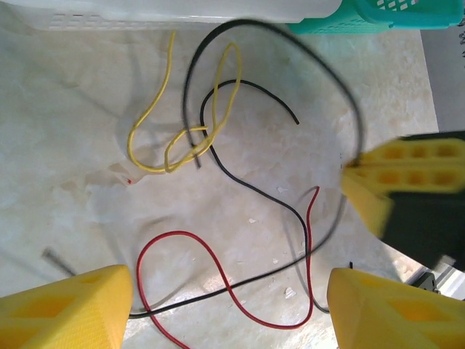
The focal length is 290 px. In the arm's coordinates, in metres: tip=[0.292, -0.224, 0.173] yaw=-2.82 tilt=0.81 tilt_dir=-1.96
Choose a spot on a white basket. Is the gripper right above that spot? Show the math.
White basket: at (104, 14)
Where the gripper would land: (115, 240)
Gap right in the picture ~ -0.034 m
Gap up in the picture ~ 0.115 m
Picture right, in the arm's axes = (cos(yaw), sin(yaw)) = (cos(-2.82), sin(-2.82)) = (-0.949, -0.316)
Picture up, in the arm's axes = (-sin(yaw), cos(yaw)) = (0.316, -0.949)
Move = gap right * picture right + gap up * picture up = -0.034 * (-0.949, -0.316) + 0.115 * (0.316, -0.949) = (0.069, -0.098) m
Target = tip + move = (0.292, -0.224) + (0.069, -0.098) = (0.361, -0.322) m
Length of the move = sqrt(0.069**2 + (-0.098)**2) = 0.120 m
Lined up (within 0.02 m)? 0.120 >= 0.02, so no
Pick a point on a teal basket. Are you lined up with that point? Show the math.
Teal basket: at (357, 16)
Where the gripper would land: (115, 240)
Gap right in the picture ~ 0.172 m
Gap up in the picture ~ 0.197 m
Picture right, in the arm's axes = (cos(yaw), sin(yaw)) = (cos(-2.82), sin(-2.82)) = (-0.949, -0.316)
Picture up, in the arm's axes = (-sin(yaw), cos(yaw)) = (0.316, -0.949)
Move = gap right * picture right + gap up * picture up = 0.172 * (-0.949, -0.316) + 0.197 * (0.316, -0.949) = (-0.101, -0.241) m
Target = tip + move = (0.292, -0.224) + (-0.101, -0.241) = (0.191, -0.465) m
Length of the move = sqrt((-0.101)**2 + (-0.241)**2) = 0.261 m
Lined up (within 0.02 m)? 0.261 >= 0.02, so no
